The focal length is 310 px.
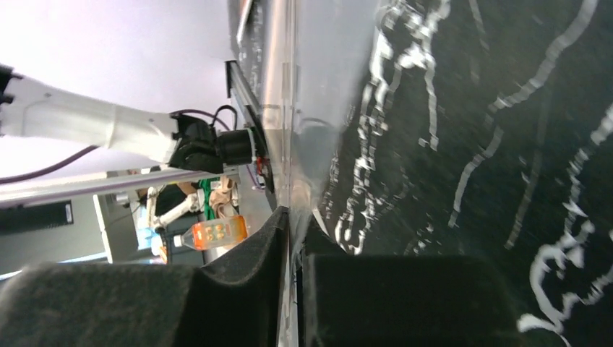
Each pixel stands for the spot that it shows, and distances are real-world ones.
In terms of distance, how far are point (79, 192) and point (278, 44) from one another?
72.5 cm

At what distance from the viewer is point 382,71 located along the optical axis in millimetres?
185

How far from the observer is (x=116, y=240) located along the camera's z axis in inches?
40.15

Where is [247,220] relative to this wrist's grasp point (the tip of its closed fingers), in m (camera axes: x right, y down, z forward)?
(-0.158, 0.106, 0.729)

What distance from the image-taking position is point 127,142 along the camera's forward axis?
443 millimetres

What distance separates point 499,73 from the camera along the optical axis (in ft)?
0.382

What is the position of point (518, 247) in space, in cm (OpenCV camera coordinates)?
(8.2, 2.7, 12.0)

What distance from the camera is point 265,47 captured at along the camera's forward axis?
417 millimetres

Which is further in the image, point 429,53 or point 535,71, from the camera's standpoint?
point 429,53

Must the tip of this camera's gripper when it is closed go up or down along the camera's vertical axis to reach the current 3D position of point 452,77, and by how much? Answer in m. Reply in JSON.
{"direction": "up", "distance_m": 0.061}

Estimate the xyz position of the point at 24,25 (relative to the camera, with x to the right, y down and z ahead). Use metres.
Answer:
(-0.527, -0.282, 0.580)

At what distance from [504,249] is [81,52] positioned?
79.7cm

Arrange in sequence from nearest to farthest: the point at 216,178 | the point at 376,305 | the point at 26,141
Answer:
the point at 376,305
the point at 26,141
the point at 216,178

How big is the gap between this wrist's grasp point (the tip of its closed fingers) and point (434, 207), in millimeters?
75

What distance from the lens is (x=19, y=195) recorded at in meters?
0.746

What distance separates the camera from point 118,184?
82.2cm

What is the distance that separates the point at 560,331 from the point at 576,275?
0.077ft

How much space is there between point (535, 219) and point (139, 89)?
79.8 centimetres

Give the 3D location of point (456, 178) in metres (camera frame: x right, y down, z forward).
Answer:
(0.069, 0.001, 0.145)

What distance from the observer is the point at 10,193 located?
2.442 feet

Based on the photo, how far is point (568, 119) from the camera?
9.8cm

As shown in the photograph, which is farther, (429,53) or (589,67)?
(429,53)

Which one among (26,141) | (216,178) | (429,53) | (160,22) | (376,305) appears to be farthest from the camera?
(216,178)

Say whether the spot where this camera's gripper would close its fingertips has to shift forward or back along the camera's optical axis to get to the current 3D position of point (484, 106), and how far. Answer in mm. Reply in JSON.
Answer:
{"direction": "back", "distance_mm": 24}

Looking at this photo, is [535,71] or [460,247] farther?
[460,247]

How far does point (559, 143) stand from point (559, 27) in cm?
3.6

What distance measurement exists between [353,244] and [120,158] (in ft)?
2.520
